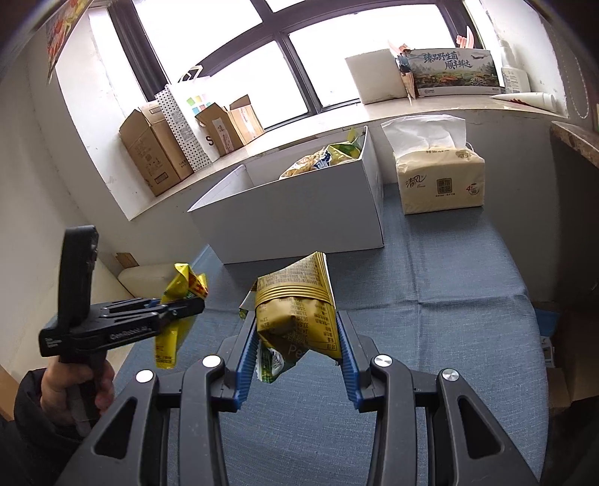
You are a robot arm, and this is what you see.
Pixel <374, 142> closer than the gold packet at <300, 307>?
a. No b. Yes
a
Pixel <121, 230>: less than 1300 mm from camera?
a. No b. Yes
b
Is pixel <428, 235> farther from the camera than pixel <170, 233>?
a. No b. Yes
a
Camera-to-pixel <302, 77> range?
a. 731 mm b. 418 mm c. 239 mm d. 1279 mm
a
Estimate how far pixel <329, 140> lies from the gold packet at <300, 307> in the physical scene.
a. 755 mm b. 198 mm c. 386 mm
c
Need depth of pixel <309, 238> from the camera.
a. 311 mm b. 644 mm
a
